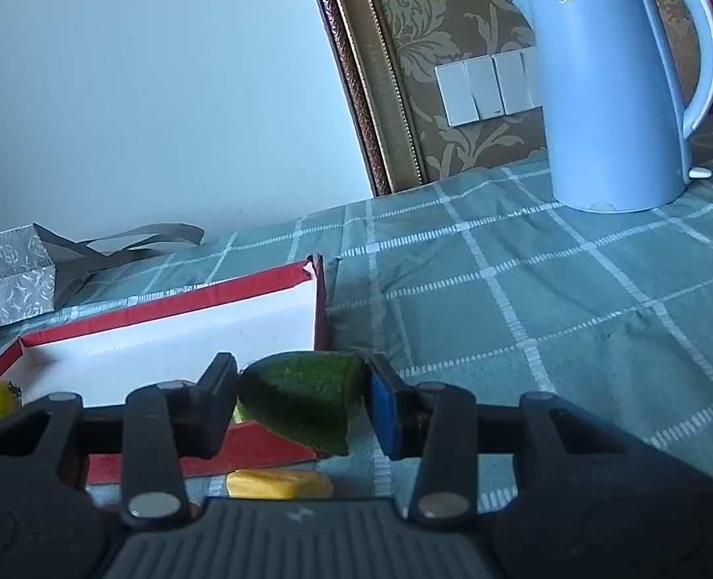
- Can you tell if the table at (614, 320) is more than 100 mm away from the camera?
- yep
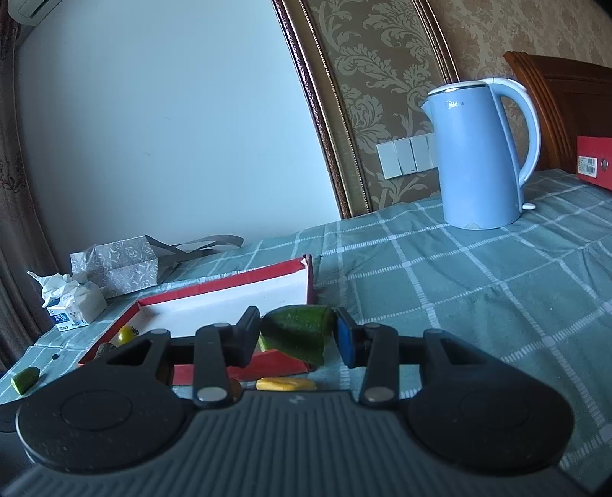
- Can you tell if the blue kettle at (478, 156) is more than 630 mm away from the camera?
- nope
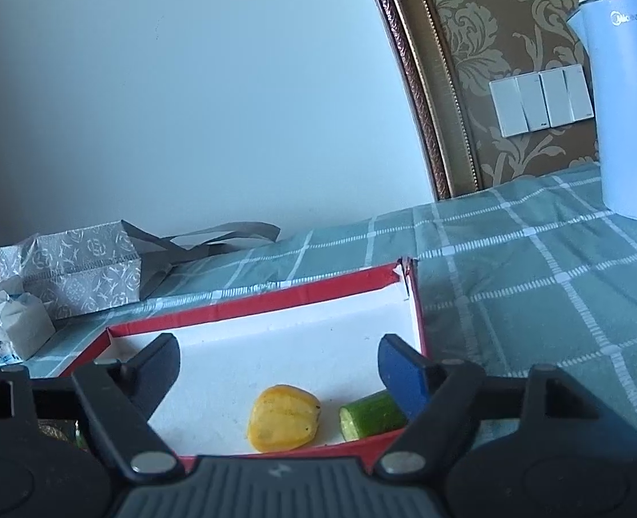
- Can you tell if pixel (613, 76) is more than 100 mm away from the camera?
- yep
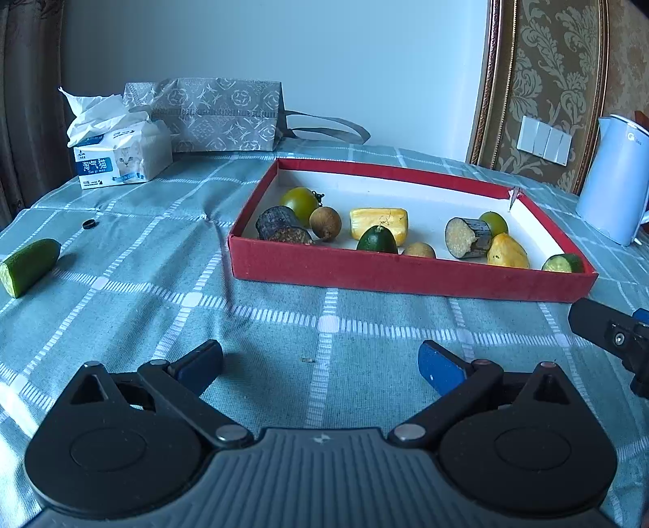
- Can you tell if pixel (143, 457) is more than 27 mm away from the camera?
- yep
